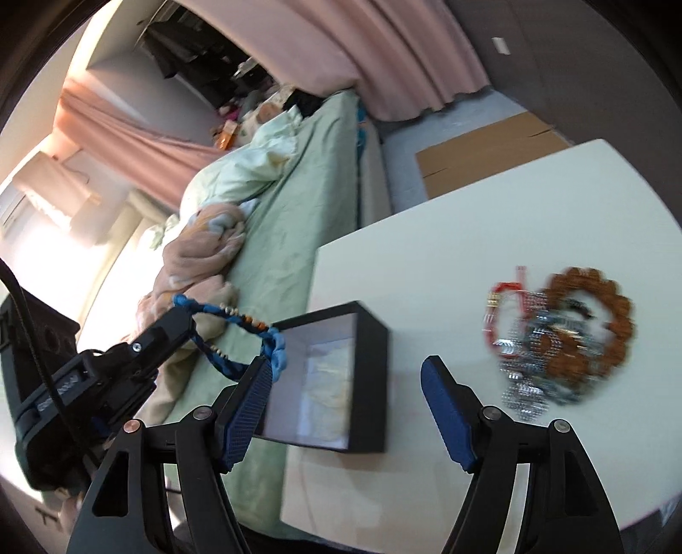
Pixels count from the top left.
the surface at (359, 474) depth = 18.2 cm
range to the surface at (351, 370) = 17.1 cm
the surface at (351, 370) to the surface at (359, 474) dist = 10.0 cm
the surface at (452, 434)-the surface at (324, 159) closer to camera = the surface at (452, 434)
